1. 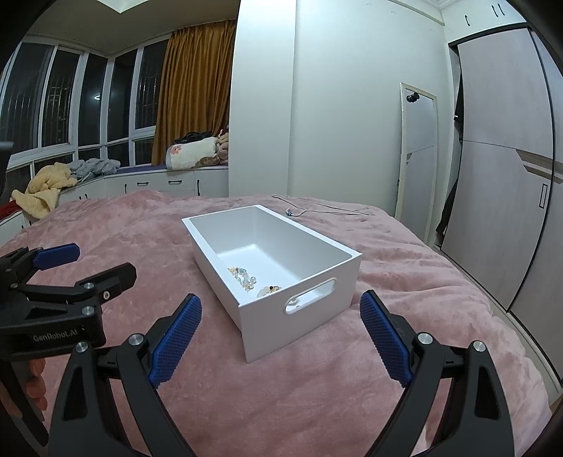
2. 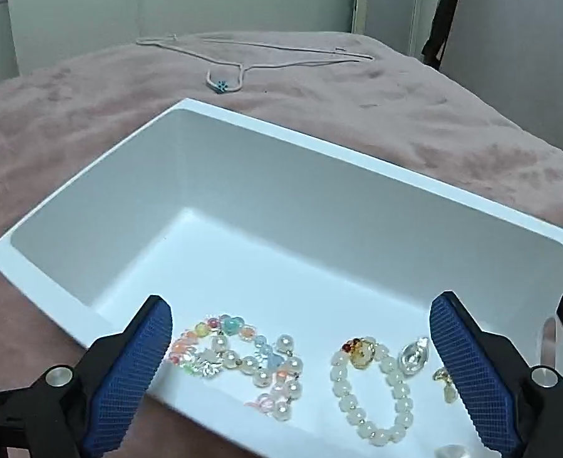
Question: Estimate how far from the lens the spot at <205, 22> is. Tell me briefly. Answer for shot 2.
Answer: It's about 1.090 meters away.

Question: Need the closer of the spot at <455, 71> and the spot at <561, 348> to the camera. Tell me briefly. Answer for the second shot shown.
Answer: It's the spot at <561, 348>.

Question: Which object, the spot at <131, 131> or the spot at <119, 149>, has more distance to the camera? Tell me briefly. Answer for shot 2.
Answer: The spot at <131, 131> is farther.

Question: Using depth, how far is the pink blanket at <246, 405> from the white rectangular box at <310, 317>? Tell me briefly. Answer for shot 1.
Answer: Around 0.136 meters.

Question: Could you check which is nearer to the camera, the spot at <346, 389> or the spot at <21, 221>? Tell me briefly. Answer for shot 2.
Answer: The spot at <21, 221> is closer to the camera.

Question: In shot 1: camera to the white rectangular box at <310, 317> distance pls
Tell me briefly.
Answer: 0.260 meters from the camera.

